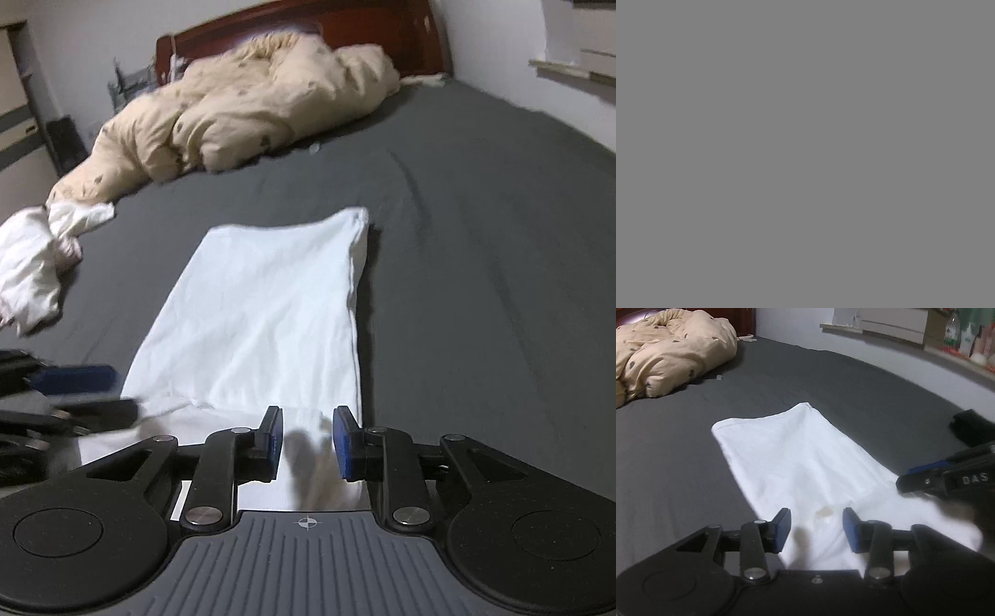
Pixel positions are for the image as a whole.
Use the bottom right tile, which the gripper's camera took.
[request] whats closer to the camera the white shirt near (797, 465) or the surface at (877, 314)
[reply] The white shirt near (797, 465)
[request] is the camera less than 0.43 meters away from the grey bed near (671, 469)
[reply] Yes
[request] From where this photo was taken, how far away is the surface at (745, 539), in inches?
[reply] ~3.2 inches
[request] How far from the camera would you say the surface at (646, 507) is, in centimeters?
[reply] ~20.0 centimeters
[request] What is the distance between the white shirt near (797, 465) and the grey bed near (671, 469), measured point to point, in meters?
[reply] ~0.179 meters
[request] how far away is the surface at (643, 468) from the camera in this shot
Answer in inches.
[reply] ~9.9 inches
